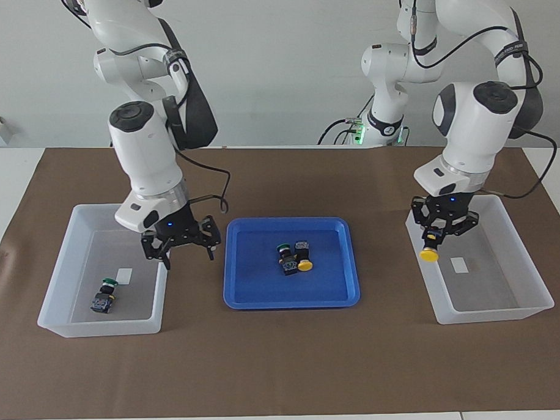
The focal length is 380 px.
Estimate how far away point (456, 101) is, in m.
0.662
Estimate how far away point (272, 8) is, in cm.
149.5
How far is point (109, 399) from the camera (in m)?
0.791
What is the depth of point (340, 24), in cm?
155.3
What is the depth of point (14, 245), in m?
0.996
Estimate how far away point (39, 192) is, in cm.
111.0
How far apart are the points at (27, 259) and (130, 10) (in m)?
0.684
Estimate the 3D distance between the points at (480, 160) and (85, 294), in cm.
91.5
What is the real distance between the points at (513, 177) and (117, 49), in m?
1.172
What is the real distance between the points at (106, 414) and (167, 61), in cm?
71.4
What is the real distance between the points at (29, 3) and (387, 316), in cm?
169.2
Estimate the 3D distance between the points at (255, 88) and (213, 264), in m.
1.098
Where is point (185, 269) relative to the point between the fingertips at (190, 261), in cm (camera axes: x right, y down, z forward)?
-5.2, 4.0, 17.5
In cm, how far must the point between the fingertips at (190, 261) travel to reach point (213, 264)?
18.9
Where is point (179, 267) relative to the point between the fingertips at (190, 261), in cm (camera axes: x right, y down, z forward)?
-6.9, 3.4, 18.0
